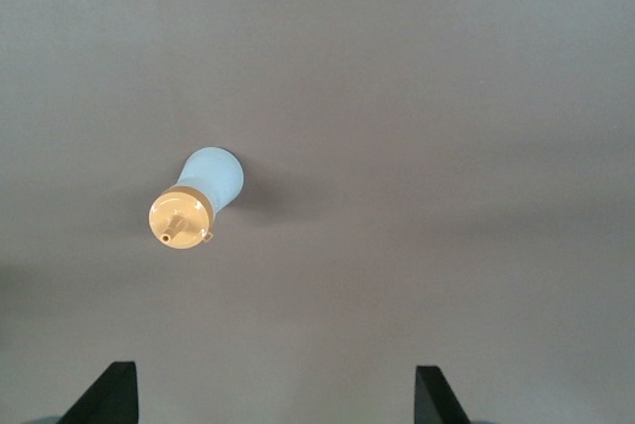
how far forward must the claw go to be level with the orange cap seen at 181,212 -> 25.1 cm
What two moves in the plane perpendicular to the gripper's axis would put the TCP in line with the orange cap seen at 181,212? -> left by 9.9 cm / up by 2.3 cm
